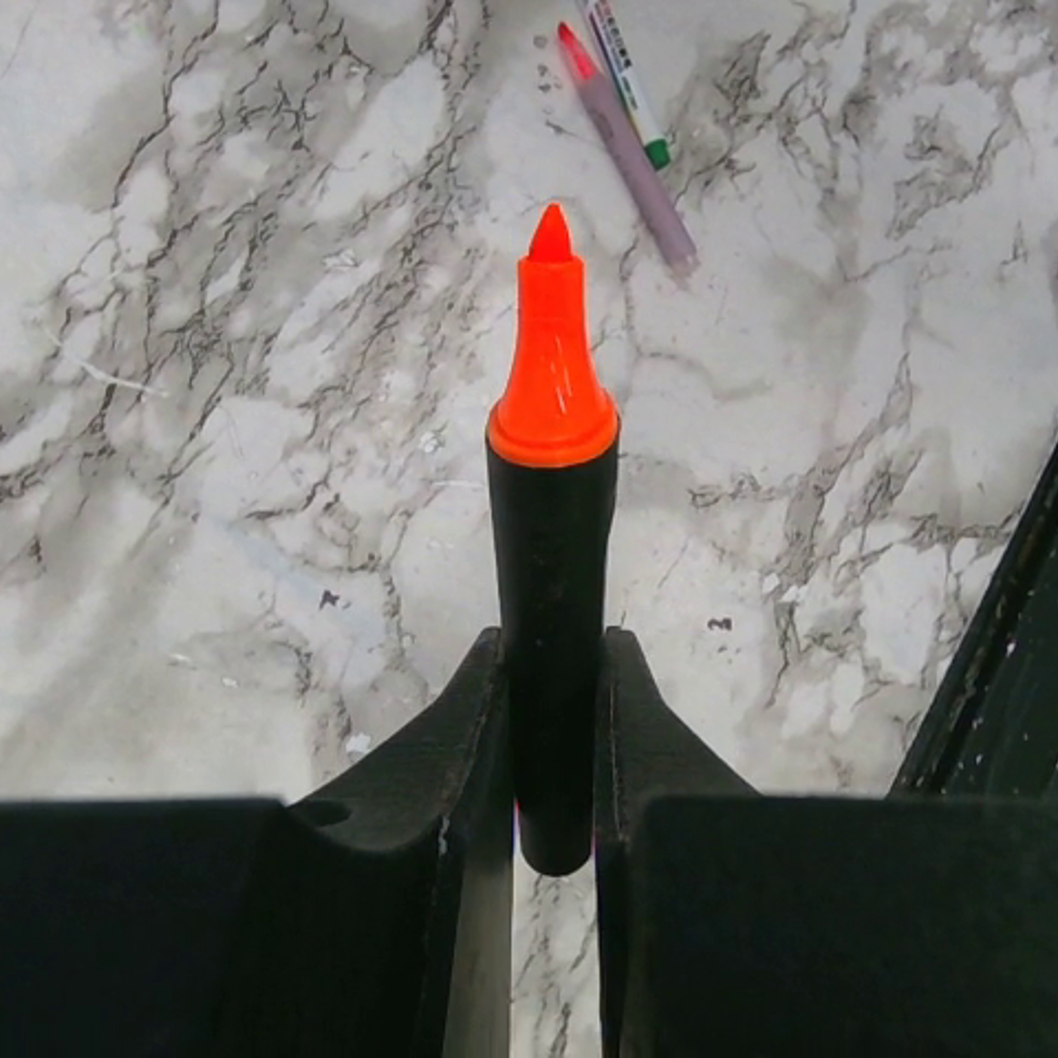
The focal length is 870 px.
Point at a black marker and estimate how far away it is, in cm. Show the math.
Location: (552, 552)
Opposite edges: (495, 538), (607, 543)
Span in the image = sqrt((607 - 495)**2 + (543 - 538)**2) = 112 px
Physical span ~ 1.5 cm
Depth = focal length * physical span / span in the image = 870 * 1.5 / 112 = 11.7 cm
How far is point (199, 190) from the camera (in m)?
0.282
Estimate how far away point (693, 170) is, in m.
0.342
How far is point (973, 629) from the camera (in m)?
0.353
